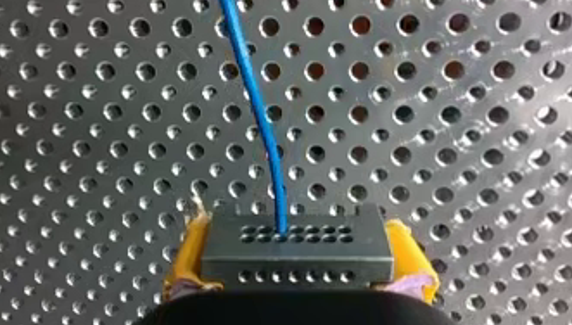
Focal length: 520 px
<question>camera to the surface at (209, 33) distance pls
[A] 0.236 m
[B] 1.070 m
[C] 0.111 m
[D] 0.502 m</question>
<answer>A</answer>
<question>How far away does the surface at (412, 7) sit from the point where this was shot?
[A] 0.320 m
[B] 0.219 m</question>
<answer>B</answer>
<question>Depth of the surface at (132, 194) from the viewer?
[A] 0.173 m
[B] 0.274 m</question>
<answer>B</answer>
